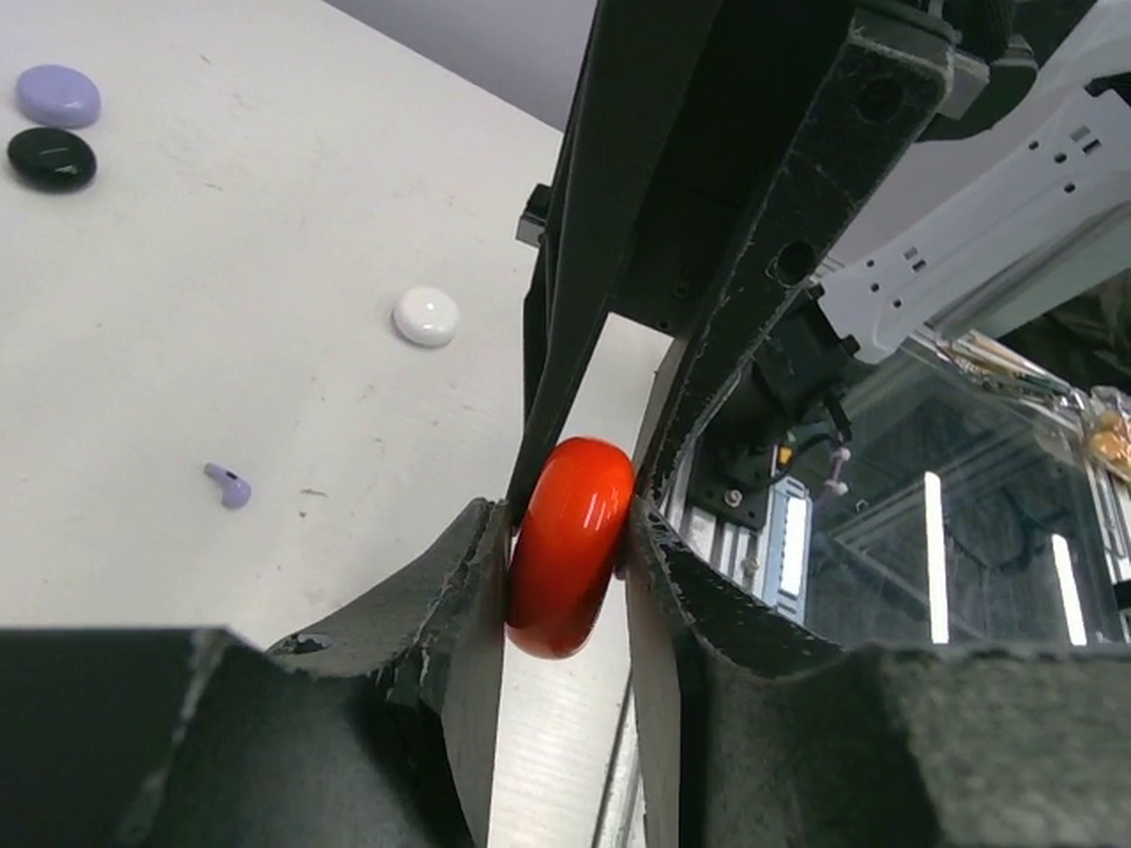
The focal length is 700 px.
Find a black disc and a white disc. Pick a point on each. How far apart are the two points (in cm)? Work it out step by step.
Black disc: at (53, 159), depth ~ 46.4 cm
White disc: at (426, 317), depth ~ 51.7 cm
Difference in the image plane ~ 26.3 cm
Depth difference = 51.7 - 46.4 = 5.3 cm
Distance = sqrt(difference in the image plane**2 + depth difference**2) = sqrt(26.3**2 + 5.3**2) = 26.8 cm
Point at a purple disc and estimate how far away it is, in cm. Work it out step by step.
Position in the image: (57, 96)
Edges: (58, 66), (58, 128)
Apparent size = 128 - 66 = 62 px
Actual size ~ 4.6 cm
Depth = focal length * actual size / apparent size = 700 * 4.6 / 62 = 51.9 cm
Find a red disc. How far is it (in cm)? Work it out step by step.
Position in the image: (571, 529)
Edges: (537, 656), (595, 441)
Apparent size = sqrt((595 - 537)**2 + (656 - 441)**2) = 223 px
Actual size ~ 4.6 cm
Depth = focal length * actual size / apparent size = 700 * 4.6 / 223 = 14.4 cm
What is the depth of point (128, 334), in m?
0.440
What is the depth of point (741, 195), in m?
0.160
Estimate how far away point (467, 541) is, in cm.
11.3
